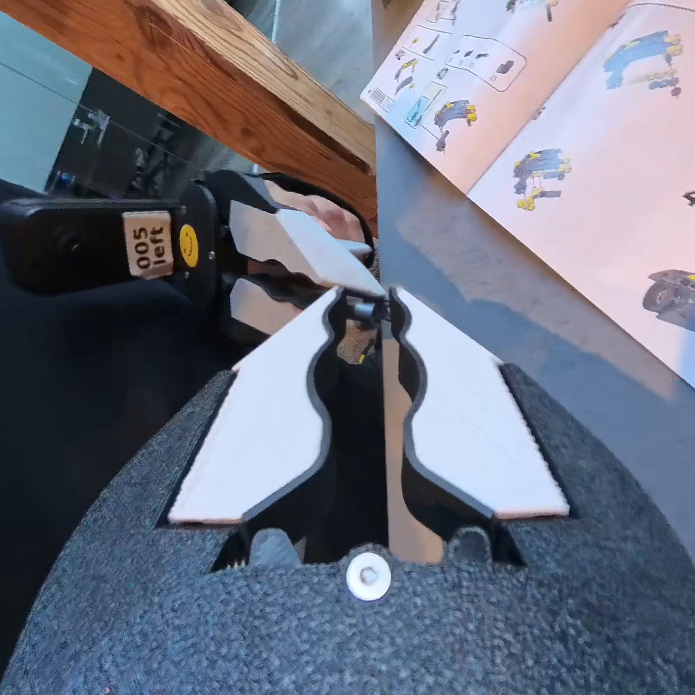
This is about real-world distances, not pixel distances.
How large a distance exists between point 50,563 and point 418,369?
0.184m

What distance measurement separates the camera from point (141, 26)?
0.652 meters

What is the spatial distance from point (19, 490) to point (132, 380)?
67mm

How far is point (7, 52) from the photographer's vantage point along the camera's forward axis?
1935 mm

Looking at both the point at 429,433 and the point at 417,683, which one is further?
the point at 429,433

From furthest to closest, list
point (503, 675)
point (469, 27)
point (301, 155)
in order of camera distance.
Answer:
1. point (301, 155)
2. point (469, 27)
3. point (503, 675)

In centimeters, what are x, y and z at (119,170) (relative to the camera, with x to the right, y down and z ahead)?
(-186.6, -148.1, 325.3)

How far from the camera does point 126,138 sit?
3196 mm

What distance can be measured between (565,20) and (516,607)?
24.8 cm

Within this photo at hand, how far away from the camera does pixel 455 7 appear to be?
250mm

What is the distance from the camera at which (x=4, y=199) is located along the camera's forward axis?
265 mm

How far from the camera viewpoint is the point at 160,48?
68.2cm

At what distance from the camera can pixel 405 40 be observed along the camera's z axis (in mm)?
297

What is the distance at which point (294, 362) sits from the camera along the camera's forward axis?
0.098 meters

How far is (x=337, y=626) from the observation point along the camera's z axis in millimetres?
49

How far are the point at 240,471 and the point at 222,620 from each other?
1.01 inches

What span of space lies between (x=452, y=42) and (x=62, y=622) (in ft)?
1.045

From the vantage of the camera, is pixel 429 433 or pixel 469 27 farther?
pixel 469 27

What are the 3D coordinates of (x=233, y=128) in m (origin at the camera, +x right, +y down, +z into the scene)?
(-0.239, -0.476, 0.824)

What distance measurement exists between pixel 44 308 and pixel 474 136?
260mm

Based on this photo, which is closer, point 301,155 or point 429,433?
point 429,433

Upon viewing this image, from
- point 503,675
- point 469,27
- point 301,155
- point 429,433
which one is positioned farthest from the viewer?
point 301,155

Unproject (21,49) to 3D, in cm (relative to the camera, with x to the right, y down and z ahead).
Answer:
(-159.5, -147.9, 194.6)
